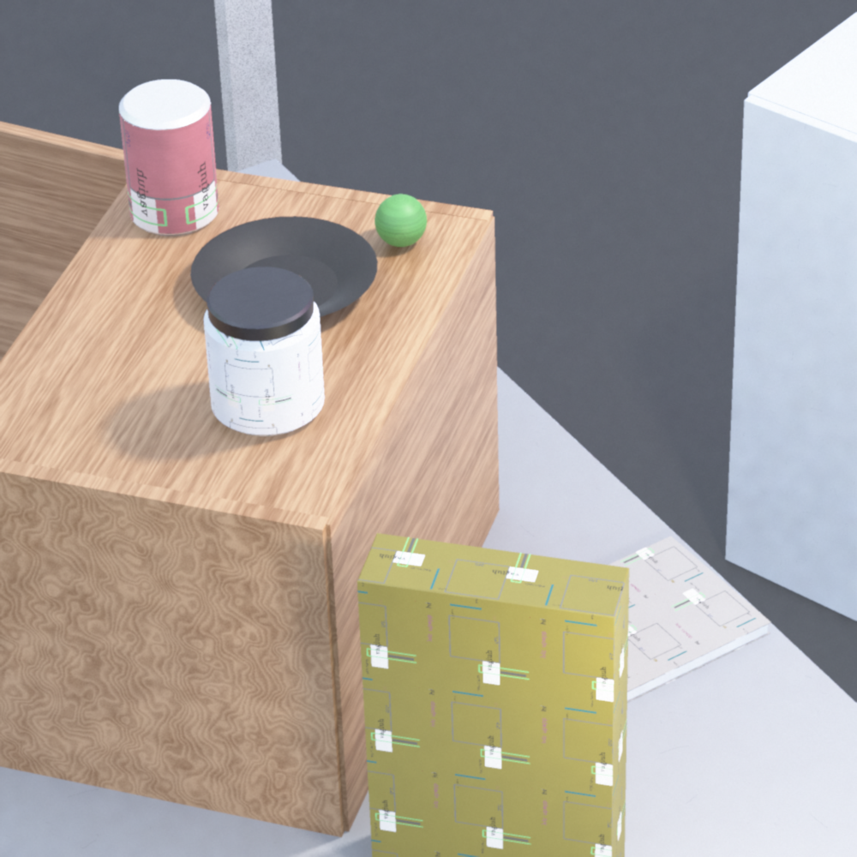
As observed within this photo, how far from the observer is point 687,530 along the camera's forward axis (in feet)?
12.991

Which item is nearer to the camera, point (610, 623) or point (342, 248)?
point (610, 623)

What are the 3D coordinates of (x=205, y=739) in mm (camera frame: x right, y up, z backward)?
(-174, -242, -2382)

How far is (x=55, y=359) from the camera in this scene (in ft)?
7.834

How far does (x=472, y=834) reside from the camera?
231.2 centimetres

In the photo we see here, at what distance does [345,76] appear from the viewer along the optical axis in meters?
4.883

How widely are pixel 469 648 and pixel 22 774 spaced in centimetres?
46.4

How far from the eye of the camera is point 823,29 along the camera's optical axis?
495.8 cm

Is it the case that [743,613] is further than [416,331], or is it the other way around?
[743,613]

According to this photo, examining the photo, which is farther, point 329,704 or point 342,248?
point 342,248

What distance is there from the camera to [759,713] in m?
2.501

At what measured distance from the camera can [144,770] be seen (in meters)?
2.426

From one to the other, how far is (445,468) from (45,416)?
357mm

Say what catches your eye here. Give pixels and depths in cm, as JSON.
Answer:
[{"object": "jar", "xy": [264, 351], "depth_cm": 224.8}, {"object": "can", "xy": [169, 157], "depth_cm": 246.9}]

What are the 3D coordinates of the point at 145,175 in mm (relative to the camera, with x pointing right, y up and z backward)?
(-230, 206, -2484)

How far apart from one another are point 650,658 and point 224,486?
46.2cm

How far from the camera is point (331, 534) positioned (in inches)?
87.51

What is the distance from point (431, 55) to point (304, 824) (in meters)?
2.684
